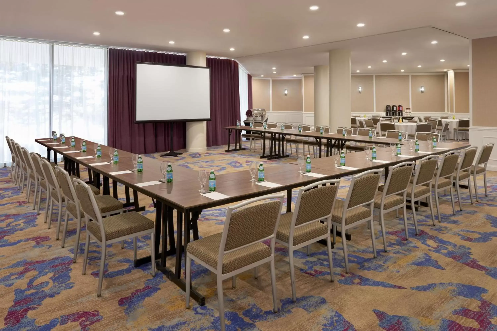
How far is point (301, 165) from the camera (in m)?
3.742
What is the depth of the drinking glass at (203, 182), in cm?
308.4
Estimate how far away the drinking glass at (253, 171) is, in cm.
338.0
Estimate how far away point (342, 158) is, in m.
4.238
